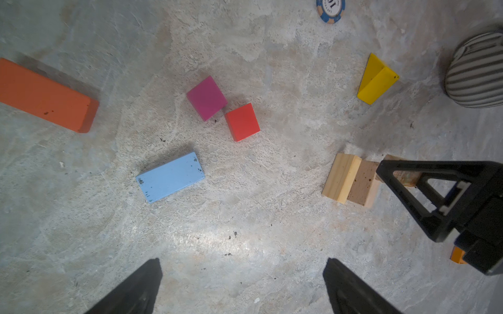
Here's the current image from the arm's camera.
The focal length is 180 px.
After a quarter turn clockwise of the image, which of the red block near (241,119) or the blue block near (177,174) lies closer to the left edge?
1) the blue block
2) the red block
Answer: 1)
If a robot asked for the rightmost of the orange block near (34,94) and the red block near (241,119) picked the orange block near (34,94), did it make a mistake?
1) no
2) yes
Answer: 2)
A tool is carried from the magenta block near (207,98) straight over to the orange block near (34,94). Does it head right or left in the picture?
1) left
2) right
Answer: 1)
